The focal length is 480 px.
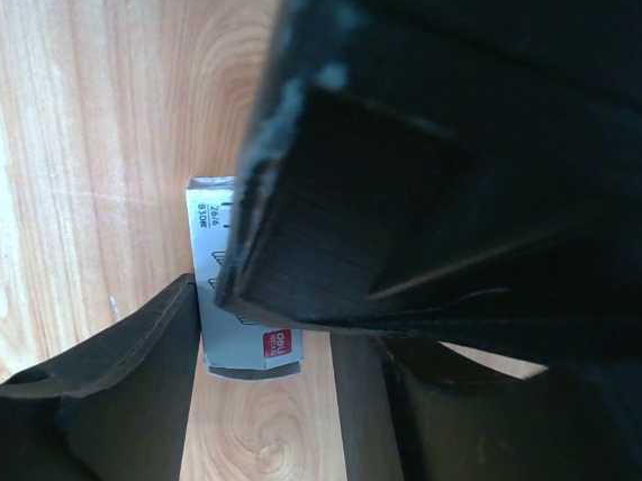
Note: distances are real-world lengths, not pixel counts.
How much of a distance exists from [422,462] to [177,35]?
0.364ft

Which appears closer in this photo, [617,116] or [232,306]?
[617,116]

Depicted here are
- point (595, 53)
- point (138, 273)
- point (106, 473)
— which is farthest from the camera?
point (138, 273)

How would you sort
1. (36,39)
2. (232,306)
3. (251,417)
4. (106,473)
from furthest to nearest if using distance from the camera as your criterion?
(251,417)
(36,39)
(232,306)
(106,473)

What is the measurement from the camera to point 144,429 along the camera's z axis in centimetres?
8.2

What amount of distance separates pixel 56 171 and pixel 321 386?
0.111m

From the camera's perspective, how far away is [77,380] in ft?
0.220

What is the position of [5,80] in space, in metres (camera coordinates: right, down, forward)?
(-0.084, -0.043, 0.118)

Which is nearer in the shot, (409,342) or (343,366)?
(409,342)

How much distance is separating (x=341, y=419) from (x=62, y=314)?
0.305ft

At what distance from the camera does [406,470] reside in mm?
69

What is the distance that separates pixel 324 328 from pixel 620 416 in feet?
0.201

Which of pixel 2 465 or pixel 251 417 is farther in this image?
pixel 251 417

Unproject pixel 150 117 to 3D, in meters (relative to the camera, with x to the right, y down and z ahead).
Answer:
(-0.047, -0.034, 0.127)

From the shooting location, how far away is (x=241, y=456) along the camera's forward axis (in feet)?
0.589

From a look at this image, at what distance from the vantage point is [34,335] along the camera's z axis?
0.488ft

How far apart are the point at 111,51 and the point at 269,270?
0.085 meters

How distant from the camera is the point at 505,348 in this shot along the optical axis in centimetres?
7.0

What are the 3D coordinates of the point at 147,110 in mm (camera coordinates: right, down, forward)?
(-47, -36, 127)

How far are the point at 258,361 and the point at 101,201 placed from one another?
0.216 ft

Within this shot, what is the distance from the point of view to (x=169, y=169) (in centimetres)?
13.4

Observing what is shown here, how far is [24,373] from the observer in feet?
0.236

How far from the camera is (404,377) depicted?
0.075 m
